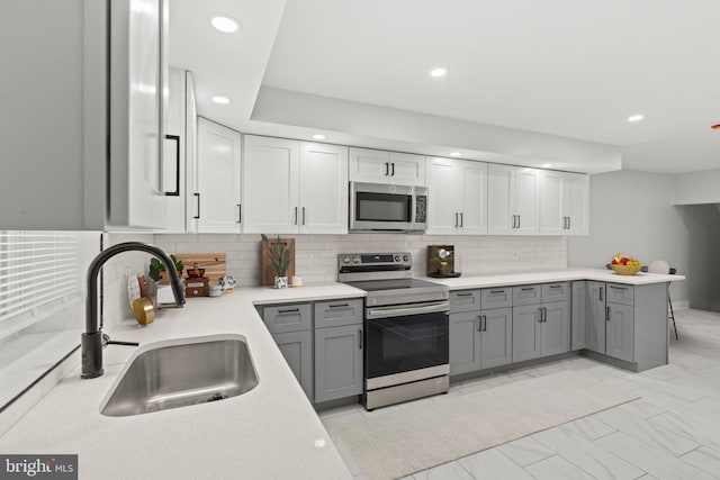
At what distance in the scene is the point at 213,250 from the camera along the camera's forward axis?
297 cm

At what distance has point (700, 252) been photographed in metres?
6.58

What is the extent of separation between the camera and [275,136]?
9.48 feet

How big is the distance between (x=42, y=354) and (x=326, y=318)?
180cm

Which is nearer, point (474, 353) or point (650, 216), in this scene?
point (474, 353)

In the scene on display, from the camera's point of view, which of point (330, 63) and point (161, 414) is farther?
point (330, 63)

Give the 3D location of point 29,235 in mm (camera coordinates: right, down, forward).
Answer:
(-942, -13, 988)

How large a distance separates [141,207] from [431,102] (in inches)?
114

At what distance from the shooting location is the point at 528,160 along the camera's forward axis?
148 inches

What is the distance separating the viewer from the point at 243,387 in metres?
1.46

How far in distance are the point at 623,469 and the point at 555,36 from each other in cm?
258

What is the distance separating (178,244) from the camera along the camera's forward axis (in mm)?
2854

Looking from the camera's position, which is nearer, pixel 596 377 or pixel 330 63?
pixel 330 63

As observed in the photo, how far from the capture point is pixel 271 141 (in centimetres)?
289

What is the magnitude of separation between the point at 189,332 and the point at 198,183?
1224mm

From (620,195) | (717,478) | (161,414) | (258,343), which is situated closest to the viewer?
(161,414)

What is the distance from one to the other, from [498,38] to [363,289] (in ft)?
6.56

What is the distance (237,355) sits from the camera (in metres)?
1.56

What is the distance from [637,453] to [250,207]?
10.5ft

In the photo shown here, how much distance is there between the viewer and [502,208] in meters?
3.93

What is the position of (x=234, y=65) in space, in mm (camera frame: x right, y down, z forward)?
(-654, -909, 1807)

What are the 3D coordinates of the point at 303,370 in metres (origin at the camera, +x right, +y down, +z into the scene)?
(-0.43, 0.98, 2.61)

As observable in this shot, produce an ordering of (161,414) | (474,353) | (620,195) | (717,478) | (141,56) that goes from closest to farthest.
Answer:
(141,56)
(161,414)
(717,478)
(474,353)
(620,195)
